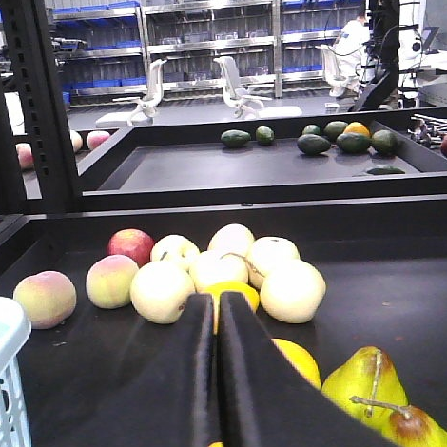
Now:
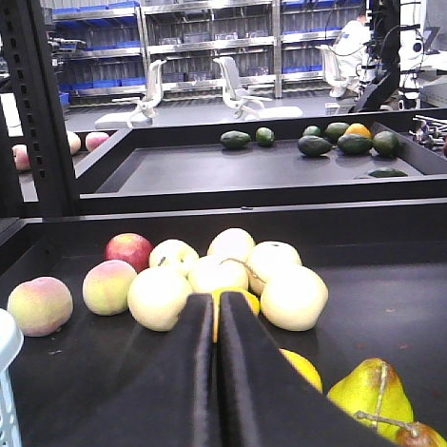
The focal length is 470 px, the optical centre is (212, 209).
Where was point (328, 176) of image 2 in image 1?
[327, 174]
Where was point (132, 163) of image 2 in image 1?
[133, 161]
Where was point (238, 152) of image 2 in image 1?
[238, 151]
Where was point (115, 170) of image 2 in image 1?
[117, 168]
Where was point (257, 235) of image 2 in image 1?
[256, 231]
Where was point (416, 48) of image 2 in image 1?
[415, 48]
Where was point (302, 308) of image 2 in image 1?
[301, 301]
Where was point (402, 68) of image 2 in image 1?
[401, 68]
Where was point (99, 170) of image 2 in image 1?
[101, 168]
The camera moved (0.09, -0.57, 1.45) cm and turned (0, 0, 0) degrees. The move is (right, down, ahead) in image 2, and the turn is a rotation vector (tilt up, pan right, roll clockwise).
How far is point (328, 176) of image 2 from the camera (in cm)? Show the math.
In image 1: (327, 174)
Lens distortion: small
With the camera's turn undone = (327, 174) rotated by (0, 0, 0) degrees = (327, 174)
Shift in y = 174 - 176 = -2 px, too small to triangulate
Depth by eye ≈ 115.2 cm
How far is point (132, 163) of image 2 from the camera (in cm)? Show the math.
In image 1: (133, 161)
Lens distortion: small
With the camera's turn undone = (133, 161) rotated by (0, 0, 0) degrees = (133, 161)
Shift in y = 161 - 163 = -2 px, too small to triangulate
Depth by eye ≈ 141.5 cm
